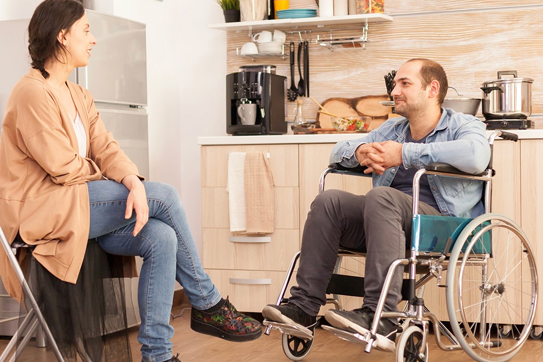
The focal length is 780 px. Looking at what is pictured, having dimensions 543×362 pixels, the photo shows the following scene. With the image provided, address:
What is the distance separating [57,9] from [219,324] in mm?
1111

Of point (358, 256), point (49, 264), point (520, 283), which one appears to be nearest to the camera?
point (49, 264)

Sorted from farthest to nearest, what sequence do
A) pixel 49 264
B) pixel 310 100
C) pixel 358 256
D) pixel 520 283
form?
pixel 310 100
pixel 520 283
pixel 358 256
pixel 49 264

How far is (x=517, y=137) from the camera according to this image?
278cm

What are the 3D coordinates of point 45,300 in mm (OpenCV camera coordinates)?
(-666, 354, 2302)

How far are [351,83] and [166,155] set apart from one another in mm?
1042

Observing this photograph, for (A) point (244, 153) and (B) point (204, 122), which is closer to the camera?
(A) point (244, 153)

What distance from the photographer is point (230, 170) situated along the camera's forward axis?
11.5 feet

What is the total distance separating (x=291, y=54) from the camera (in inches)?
158

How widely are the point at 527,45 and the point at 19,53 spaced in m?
2.29

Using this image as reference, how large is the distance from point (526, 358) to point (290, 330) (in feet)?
3.11

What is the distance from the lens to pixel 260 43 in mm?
4012

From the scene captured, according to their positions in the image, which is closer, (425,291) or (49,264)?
(49,264)

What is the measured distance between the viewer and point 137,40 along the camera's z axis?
141 inches

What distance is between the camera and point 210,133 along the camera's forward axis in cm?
422

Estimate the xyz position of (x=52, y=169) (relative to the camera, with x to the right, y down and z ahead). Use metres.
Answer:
(-0.63, -0.03, 2.23)

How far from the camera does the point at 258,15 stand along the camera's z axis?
3940mm

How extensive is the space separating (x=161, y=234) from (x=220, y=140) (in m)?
1.27

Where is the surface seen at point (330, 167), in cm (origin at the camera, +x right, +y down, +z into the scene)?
(21, -5, 282)

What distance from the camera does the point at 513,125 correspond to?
3244mm

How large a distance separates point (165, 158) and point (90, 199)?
5.97ft

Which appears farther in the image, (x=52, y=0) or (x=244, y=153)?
(x=244, y=153)

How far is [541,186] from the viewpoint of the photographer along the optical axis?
3.13 metres
